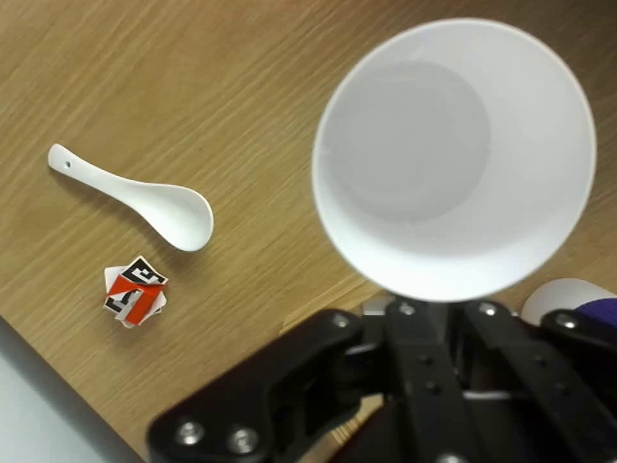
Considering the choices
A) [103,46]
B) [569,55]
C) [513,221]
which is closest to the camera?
[513,221]

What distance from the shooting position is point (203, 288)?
367mm

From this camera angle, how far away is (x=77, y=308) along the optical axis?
0.38 meters

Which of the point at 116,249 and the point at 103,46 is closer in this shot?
the point at 103,46

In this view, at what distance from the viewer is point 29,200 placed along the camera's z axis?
0.37 m

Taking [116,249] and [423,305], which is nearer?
[423,305]

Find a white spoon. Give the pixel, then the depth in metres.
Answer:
(171,215), 0.345 metres

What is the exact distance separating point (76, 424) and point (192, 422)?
0.47 m

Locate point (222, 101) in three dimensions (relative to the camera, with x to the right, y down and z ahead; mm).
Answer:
(-60, -92, 338)

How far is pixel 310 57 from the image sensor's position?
12.97 inches

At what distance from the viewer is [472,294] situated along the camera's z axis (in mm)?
122

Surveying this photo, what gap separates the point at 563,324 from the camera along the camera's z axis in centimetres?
11.5

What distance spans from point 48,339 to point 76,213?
0.356 feet

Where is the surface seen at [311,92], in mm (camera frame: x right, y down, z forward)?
(2, -98, 334)

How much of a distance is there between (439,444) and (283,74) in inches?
11.82

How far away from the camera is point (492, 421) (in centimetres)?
8.7

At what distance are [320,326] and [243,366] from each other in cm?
2.3

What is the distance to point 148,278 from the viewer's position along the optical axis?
1.123ft
